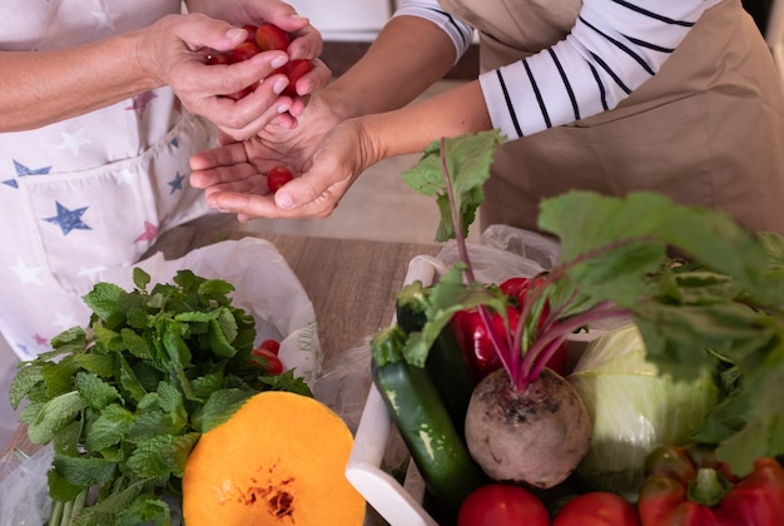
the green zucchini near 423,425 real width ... 4.4 cm
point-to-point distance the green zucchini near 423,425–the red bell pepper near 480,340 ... 11.6 cm
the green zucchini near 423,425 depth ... 103.5 cm
